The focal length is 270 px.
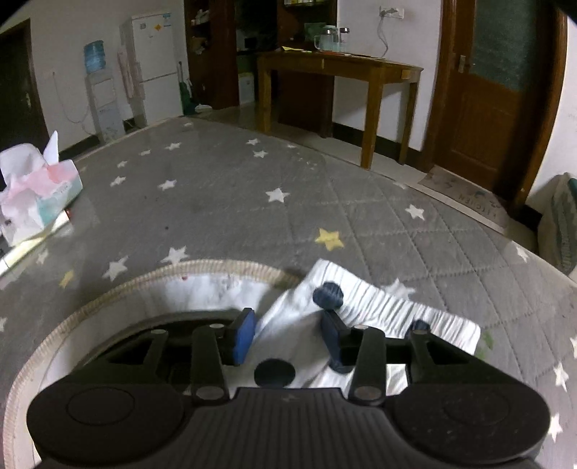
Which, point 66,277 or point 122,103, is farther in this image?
point 122,103

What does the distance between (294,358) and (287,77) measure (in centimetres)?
250.4

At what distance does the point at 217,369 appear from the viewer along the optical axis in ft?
0.213

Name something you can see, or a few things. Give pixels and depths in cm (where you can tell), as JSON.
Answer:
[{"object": "water cooler", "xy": [98, 93]}, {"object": "brown door", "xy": [497, 91]}, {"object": "white fridge", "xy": [155, 61], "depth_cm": 211.0}, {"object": "brown wooden table", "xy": [339, 72], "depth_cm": 104.2}, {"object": "gray star cover", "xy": [288, 201], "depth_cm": 26.2}, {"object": "tissue box", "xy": [39, 194]}]

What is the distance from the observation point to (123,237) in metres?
0.225

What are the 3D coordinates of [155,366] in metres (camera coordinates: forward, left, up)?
(0.062, 0.036, -0.032)

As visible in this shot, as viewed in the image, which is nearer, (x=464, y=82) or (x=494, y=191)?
(x=464, y=82)

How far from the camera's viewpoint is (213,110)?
291.2 cm

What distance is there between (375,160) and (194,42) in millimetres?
2742

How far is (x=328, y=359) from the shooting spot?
0.130 meters

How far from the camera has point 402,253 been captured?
0.210 metres

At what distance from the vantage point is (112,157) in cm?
38.3

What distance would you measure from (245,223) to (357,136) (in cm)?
202.5

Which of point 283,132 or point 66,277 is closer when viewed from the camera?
point 66,277

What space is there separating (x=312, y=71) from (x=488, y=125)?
51.91 inches

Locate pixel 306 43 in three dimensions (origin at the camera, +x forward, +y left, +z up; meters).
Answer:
(1.721, -0.144, 1.696)

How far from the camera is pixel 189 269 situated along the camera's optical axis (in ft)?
0.649

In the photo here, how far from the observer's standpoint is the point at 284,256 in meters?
0.209
